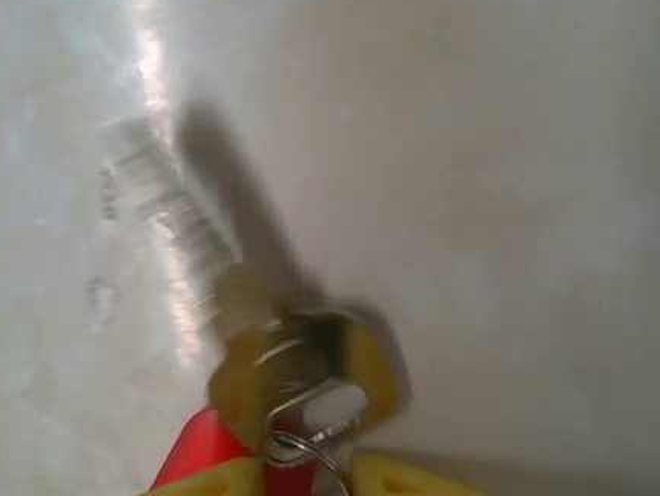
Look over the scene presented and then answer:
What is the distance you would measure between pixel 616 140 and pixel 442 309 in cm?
3.0

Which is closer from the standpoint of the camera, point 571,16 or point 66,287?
point 571,16

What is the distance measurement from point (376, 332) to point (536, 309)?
2.2cm

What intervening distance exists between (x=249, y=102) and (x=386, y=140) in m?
0.02

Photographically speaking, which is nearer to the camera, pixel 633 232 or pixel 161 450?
pixel 633 232

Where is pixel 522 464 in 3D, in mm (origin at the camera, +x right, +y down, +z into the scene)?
(28, 31, 88)

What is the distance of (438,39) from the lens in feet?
0.24

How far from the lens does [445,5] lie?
0.07m

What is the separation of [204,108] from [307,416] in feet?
0.15

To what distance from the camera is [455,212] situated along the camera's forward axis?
0.08 m

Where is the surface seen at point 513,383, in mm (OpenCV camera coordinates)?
(25, 19, 84)

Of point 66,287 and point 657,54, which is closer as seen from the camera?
point 657,54

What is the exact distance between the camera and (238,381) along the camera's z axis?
0.282 ft

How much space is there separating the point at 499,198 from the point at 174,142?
4.4 cm

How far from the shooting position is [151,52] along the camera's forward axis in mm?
78

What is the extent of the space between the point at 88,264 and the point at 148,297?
0.034 feet

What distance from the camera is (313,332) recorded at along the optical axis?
8.4 cm

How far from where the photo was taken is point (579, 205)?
0.08 m

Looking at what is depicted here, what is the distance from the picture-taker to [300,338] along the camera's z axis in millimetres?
84

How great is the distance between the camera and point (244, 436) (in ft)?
0.28

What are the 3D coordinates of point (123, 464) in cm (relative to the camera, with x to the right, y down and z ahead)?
(-3.5, 3.6, 9.9)
